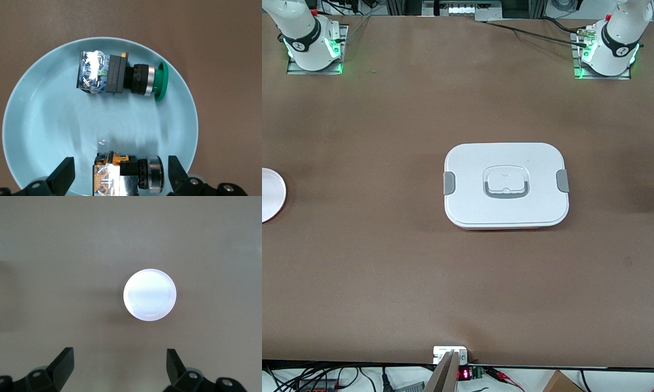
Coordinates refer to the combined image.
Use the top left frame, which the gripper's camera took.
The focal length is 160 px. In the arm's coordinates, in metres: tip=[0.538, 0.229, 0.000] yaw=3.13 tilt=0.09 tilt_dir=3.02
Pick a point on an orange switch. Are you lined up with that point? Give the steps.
Orange switch: at (128, 178)
Spot straight below the gripper: (122, 159)
Gap right in the image: about 0.005 m
Gap up in the image: about -0.011 m
Image right, in the arm's axes = (cos(yaw), sin(yaw)) = (cos(3.13), sin(3.13)) = (-1.000, 0.012)
Image up, in the arm's axes = (-sin(yaw), cos(yaw)) = (-0.012, -1.000)
Move = gap right * image right + gap up * image up = 0.005 * (-1.000, 0.012) + (-0.011) * (-0.012, -1.000) = (-0.005, 0.011) m
New position = tip + move = (0.538, 0.229) + (-0.005, 0.011) = (0.533, 0.240) m
Length of the move = sqrt((-0.005)^2 + 0.011^2) = 0.012 m
Lined up (within 0.02 m)? 0.012 < 0.02, so yes
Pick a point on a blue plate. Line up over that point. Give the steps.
Blue plate: at (37, 122)
Spot straight below the gripper: (122, 159)
Gap right in the image: about -0.084 m
Gap up in the image: about 0.042 m
Image right, in the arm's axes = (cos(yaw), sin(yaw)) = (cos(3.13), sin(3.13)) = (-1.000, 0.012)
Image up, in the arm's axes = (-sin(yaw), cos(yaw)) = (-0.012, -1.000)
Move = gap right * image right + gap up * image up = -0.084 * (-1.000, 0.012) + 0.042 * (-0.012, -1.000) = (0.083, -0.043) m
New position = tip + move = (0.538, 0.229) + (0.083, -0.043) = (0.621, 0.186) m
Length of the move = sqrt(0.083^2 + (-0.043)^2) = 0.093 m
Lined up to begin with (within 0.02 m)? 0.093 >= 0.02, so no
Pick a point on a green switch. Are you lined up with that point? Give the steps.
Green switch: at (119, 76)
Spot straight below the gripper: (122, 159)
Gap right in the image: about -0.001 m
Gap up in the image: about 0.085 m
Image right, in the arm's axes = (cos(yaw), sin(yaw)) = (cos(3.13), sin(3.13)) = (-1.000, 0.012)
Image up, in the arm's axes = (-sin(yaw), cos(yaw)) = (-0.012, -1.000)
Move = gap right * image right + gap up * image up = -0.001 * (-1.000, 0.012) + 0.085 * (-0.012, -1.000) = (0.000, -0.085) m
New position = tip + move = (0.538, 0.229) + (0.000, -0.085) = (0.538, 0.144) m
Length of the move = sqrt(0.000^2 + (-0.085)^2) = 0.085 m
Lined up (within 0.02 m)? 0.085 >= 0.02, so no
